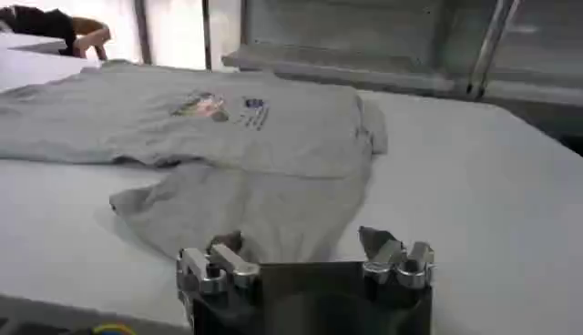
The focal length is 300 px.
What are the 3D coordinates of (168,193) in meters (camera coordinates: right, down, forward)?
(-0.114, 0.018, 0.271)

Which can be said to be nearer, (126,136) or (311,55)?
(126,136)

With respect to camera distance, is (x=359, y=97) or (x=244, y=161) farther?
(x=359, y=97)

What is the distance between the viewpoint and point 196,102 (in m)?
0.489

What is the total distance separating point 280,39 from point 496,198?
1383 millimetres

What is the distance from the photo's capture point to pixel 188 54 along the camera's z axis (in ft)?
5.953

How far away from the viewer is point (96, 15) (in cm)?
181.8

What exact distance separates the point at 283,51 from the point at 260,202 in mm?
1208

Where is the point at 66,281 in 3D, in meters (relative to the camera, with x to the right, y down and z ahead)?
(-0.143, 0.068, 0.187)

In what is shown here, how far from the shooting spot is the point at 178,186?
28.2 centimetres

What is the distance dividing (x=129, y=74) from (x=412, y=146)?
0.548m

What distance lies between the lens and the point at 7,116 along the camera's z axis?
37.7 cm

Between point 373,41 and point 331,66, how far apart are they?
428 millimetres

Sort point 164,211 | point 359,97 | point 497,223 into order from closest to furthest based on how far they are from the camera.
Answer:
point 164,211 → point 497,223 → point 359,97

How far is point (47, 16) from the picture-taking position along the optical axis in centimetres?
159.5

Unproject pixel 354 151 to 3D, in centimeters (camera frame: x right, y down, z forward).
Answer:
(7.6, -2.8, 38.5)

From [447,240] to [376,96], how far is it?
438 mm

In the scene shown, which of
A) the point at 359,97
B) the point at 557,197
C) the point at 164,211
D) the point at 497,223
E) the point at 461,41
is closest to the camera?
the point at 164,211

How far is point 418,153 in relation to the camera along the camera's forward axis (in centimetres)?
40.2

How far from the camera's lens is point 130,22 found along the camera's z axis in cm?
179.8

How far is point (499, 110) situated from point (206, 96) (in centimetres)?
59.7

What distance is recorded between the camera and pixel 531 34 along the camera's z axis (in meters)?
1.327
